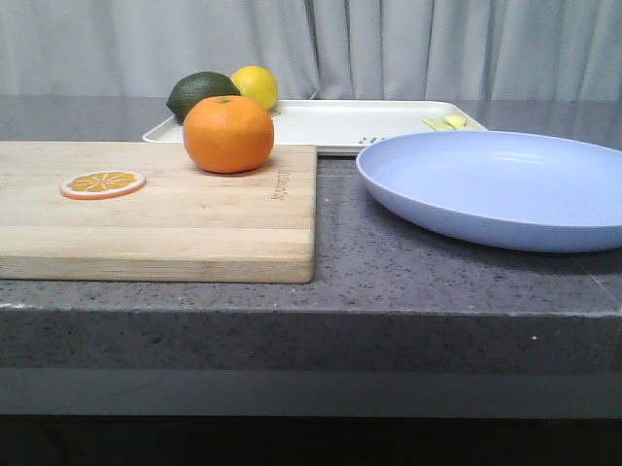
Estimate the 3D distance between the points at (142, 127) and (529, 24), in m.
0.685
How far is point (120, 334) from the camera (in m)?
0.249
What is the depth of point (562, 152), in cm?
42.7
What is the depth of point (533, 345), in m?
0.248
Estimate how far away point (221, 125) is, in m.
0.362
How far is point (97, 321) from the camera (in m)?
0.246
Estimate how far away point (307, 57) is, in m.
0.792
